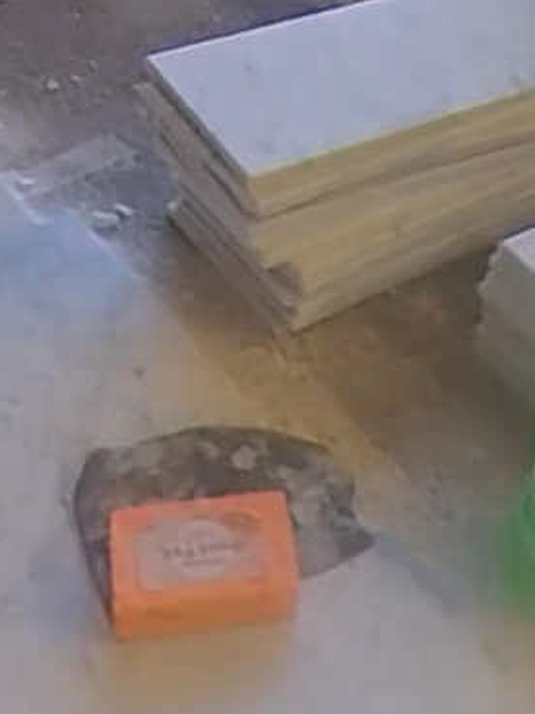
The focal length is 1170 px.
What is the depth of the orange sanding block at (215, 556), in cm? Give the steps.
Edge pixels: (108, 564), (298, 564)
Physical size ≈ 9.8 cm
Size in the image = 298 − 108 = 190 px
Depth = focal length × physical size / size in the image = 1170 × 9.8 / 190 = 60.3 cm
